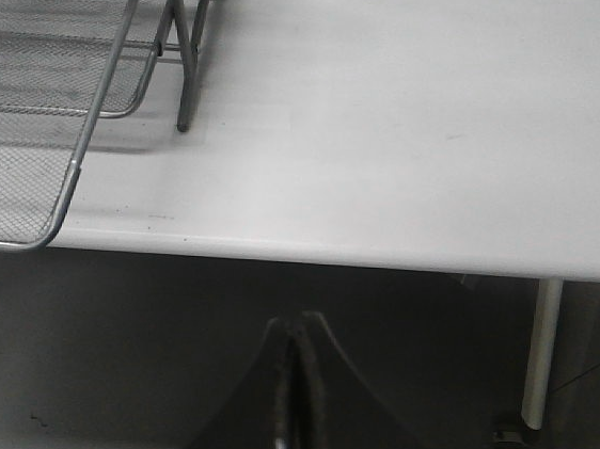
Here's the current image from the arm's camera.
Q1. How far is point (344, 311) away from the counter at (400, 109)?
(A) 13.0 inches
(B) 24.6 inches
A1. (B)

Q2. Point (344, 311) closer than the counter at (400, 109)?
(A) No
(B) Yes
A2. (A)

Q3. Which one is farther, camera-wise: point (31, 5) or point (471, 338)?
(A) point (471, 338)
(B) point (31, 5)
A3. (A)

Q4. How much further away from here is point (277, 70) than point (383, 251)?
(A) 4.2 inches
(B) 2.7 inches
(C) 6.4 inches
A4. (A)

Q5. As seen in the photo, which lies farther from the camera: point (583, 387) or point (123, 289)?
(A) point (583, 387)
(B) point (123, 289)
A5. (B)

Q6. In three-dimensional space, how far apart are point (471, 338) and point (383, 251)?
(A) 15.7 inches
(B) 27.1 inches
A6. (B)

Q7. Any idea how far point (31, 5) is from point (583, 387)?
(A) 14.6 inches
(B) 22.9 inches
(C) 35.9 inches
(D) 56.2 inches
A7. (C)

